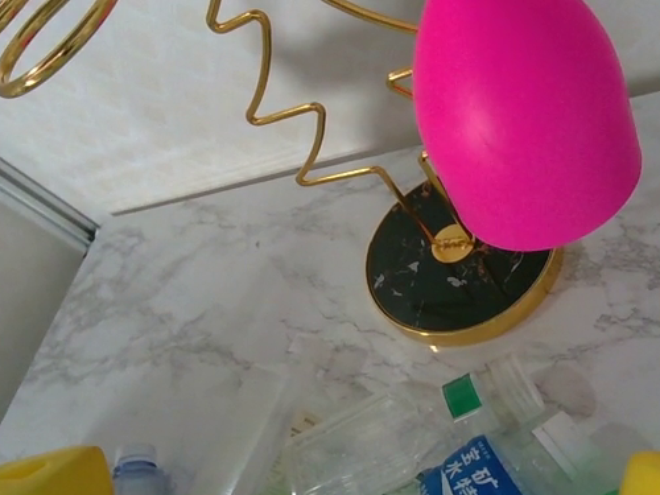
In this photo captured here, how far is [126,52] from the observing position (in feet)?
1.653

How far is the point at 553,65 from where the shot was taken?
0.159m

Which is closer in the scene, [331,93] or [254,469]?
[254,469]

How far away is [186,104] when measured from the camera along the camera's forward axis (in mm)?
548

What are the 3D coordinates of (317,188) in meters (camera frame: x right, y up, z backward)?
(-0.013, 0.062, -0.556)

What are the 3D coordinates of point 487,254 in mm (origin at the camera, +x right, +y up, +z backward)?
(115, -5, -372)

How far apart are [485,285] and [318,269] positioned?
0.175 meters

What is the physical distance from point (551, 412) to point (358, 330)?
179 millimetres

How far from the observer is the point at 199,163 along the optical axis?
2.071ft

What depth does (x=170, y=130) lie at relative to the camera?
590 millimetres

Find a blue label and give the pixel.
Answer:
[483,490]

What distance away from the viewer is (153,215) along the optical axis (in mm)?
712

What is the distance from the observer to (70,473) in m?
0.083

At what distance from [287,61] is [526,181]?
33.5 centimetres

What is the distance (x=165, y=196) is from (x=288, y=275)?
0.290 meters

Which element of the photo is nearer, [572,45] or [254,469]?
[572,45]

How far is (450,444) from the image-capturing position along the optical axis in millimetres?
284

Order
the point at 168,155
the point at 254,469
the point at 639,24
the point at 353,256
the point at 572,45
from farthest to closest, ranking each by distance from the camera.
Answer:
the point at 168,155, the point at 353,256, the point at 639,24, the point at 254,469, the point at 572,45

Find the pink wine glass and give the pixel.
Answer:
[522,99]
